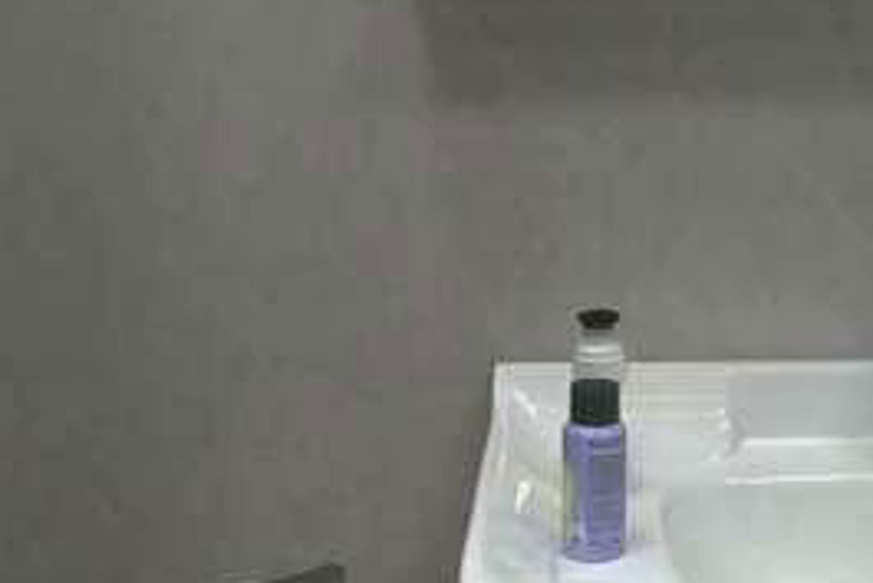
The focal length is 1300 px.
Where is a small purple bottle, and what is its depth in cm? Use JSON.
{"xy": [591, 443], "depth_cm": 87.0}
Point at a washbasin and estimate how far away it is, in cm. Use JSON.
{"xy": [788, 515], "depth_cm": 107.7}
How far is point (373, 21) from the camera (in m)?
1.144
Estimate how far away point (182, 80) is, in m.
1.151
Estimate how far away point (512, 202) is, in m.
1.172
